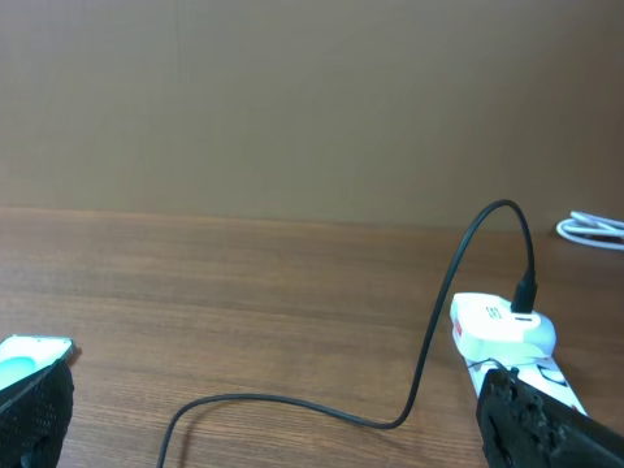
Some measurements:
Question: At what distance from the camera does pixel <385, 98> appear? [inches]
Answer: 22.5 inches

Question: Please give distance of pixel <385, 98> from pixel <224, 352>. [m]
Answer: 0.390 metres

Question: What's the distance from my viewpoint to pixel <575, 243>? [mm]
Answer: 618 millimetres

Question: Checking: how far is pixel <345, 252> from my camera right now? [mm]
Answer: 560 millimetres

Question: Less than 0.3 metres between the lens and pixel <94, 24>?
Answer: no

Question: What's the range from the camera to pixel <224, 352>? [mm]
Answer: 376 millimetres

